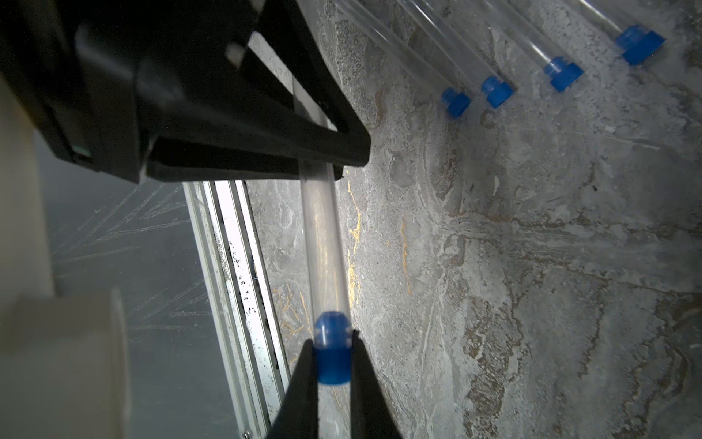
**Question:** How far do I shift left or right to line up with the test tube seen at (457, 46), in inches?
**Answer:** 3.8 in to the right

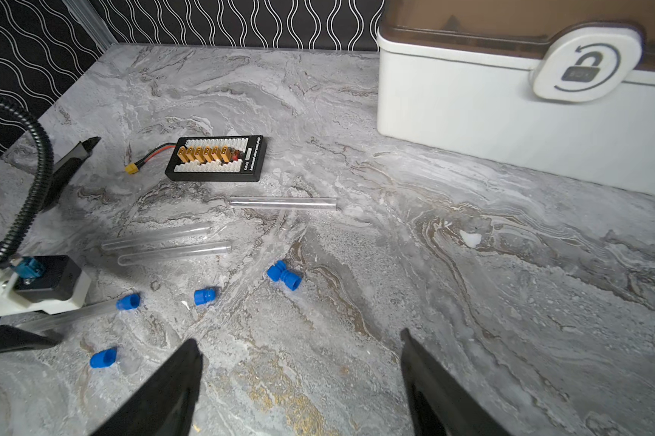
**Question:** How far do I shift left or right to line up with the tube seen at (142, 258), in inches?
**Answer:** 8.4 in to the left

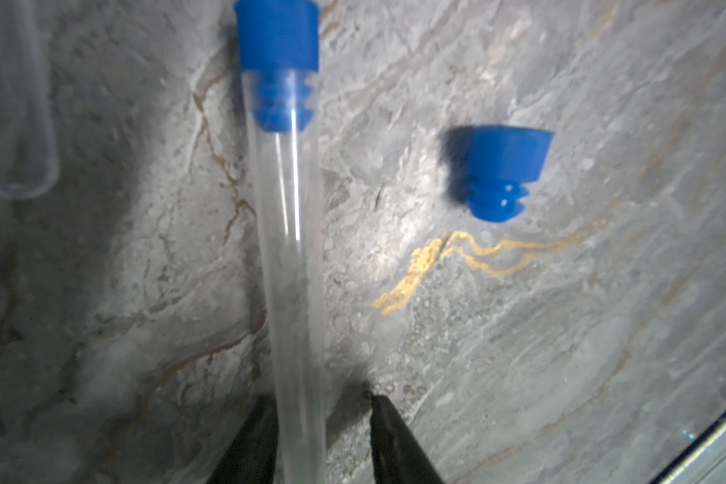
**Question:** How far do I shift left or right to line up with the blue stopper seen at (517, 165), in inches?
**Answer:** 1.7 in to the right

